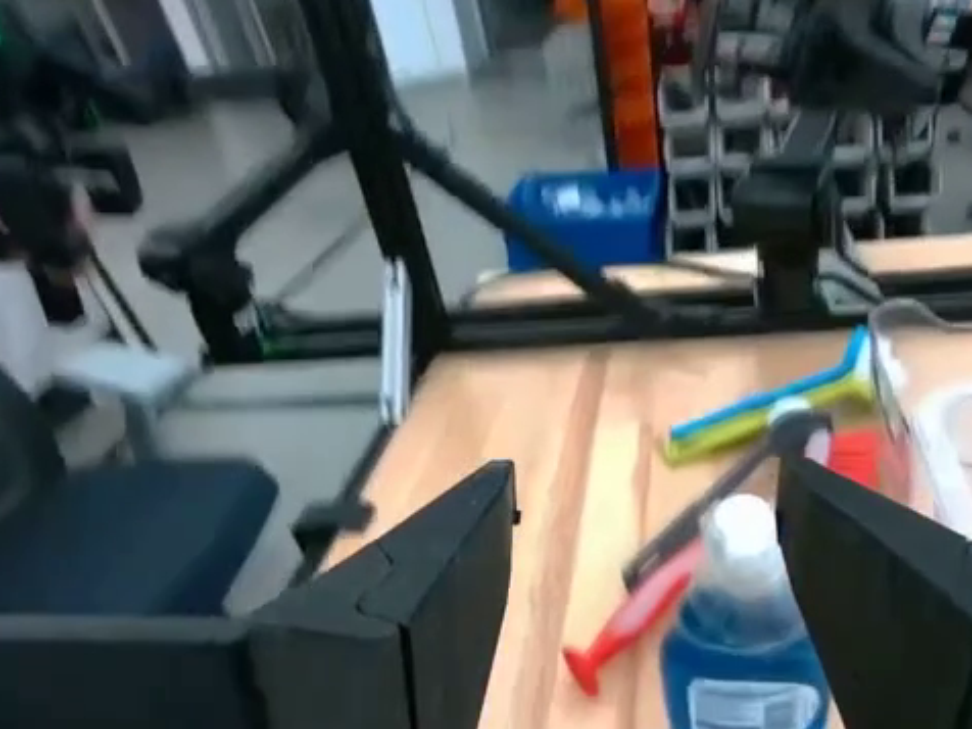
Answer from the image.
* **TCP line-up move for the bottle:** 52 mm to the right and 139 mm down
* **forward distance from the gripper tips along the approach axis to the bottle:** 104 mm
